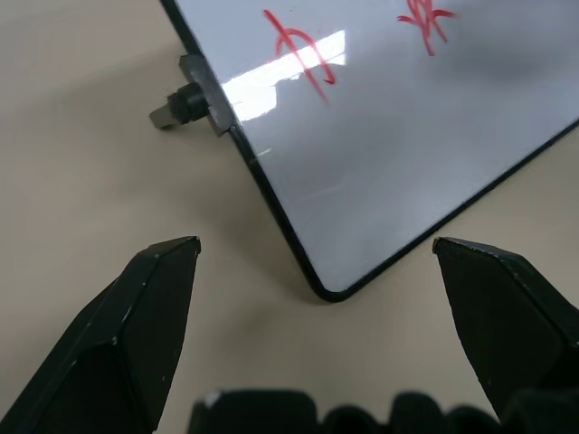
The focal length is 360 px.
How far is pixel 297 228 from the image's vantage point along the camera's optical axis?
142 mm

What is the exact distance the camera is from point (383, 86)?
0.529ft

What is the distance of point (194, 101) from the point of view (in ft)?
0.420

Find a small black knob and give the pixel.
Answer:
[180,105]

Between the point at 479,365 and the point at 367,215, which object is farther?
the point at 367,215

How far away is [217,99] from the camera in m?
0.131

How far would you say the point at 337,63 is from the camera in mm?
151

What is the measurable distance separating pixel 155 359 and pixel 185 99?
9.2 cm

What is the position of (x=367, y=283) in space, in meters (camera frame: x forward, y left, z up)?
(0.151, -0.033, -0.028)

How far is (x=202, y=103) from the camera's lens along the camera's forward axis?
129 mm

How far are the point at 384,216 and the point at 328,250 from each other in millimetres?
32

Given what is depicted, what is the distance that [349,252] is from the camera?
150 mm

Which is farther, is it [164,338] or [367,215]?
[367,215]

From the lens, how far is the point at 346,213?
151 millimetres

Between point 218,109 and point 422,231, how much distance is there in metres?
0.106

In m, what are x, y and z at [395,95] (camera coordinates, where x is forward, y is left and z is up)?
(0.164, -0.049, 0.057)

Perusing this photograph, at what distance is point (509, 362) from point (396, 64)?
0.137 meters

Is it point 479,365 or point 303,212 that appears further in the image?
point 303,212
